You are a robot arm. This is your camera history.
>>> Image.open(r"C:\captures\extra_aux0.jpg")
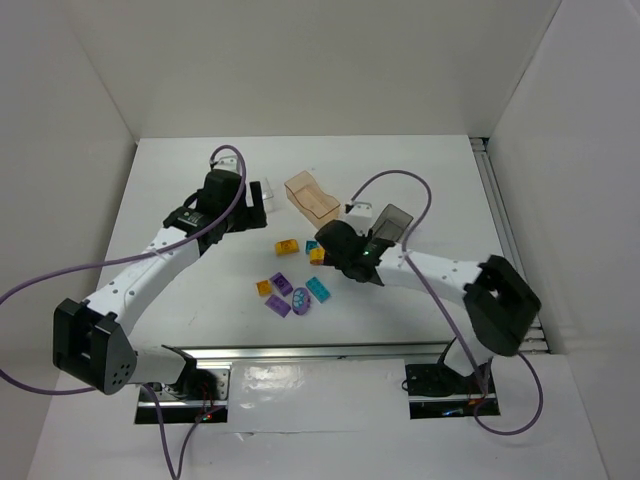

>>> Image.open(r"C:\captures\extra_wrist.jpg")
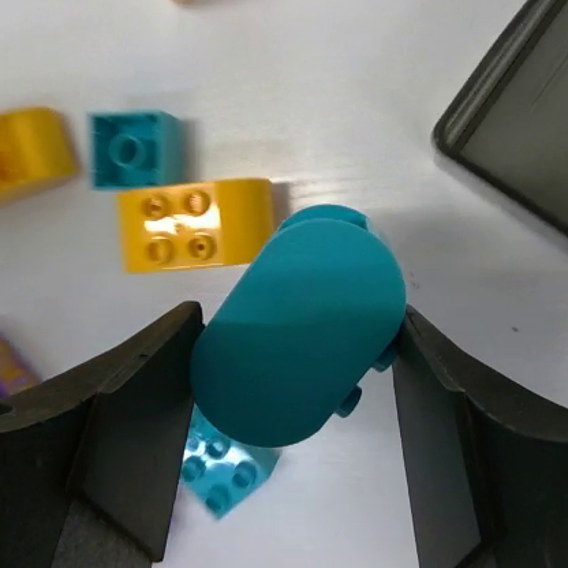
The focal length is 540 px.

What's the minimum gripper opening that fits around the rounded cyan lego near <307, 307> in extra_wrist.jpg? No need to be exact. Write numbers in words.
Four centimetres.
